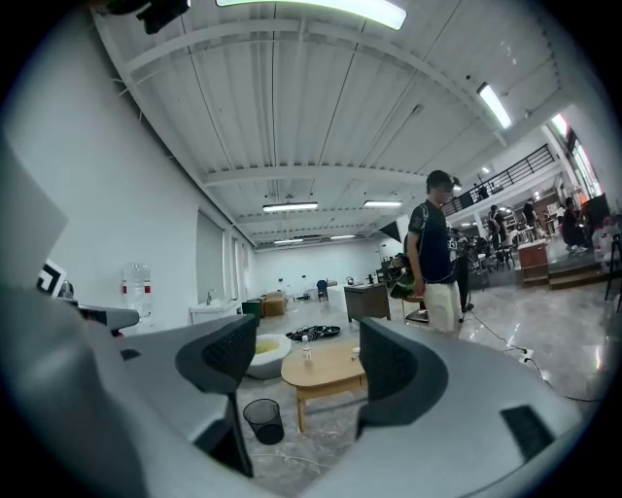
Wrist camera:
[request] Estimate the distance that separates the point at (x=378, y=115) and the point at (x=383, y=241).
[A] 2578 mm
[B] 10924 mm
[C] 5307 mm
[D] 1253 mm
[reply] [C]
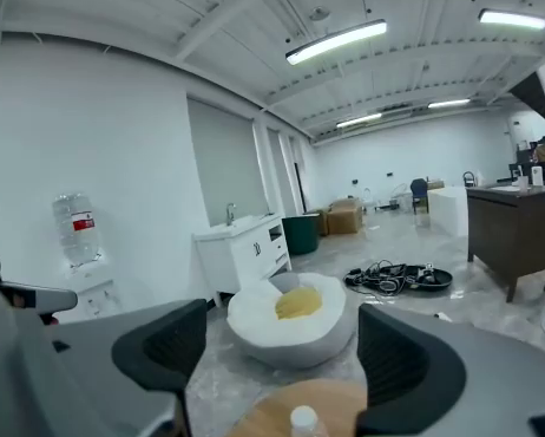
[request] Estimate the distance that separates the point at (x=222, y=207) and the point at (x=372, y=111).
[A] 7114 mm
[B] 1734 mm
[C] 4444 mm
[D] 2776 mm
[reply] [C]
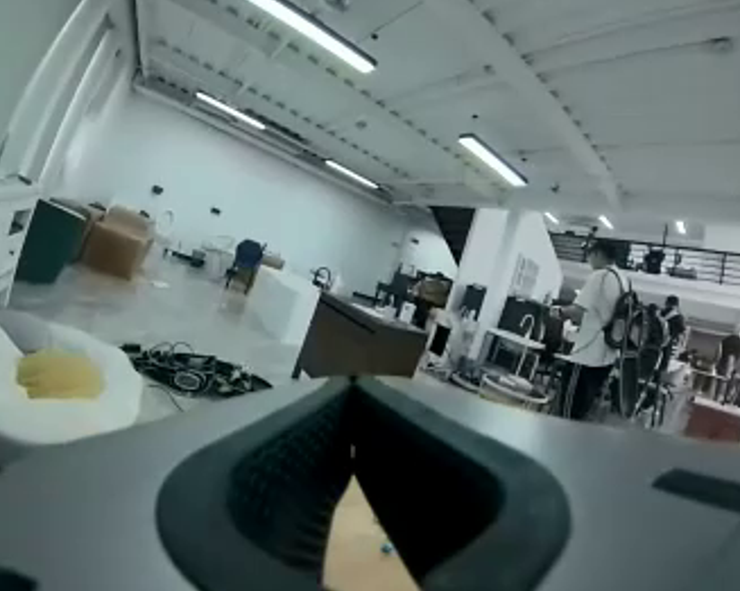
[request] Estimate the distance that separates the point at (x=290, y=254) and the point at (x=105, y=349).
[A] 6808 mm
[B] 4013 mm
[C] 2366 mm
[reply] [B]
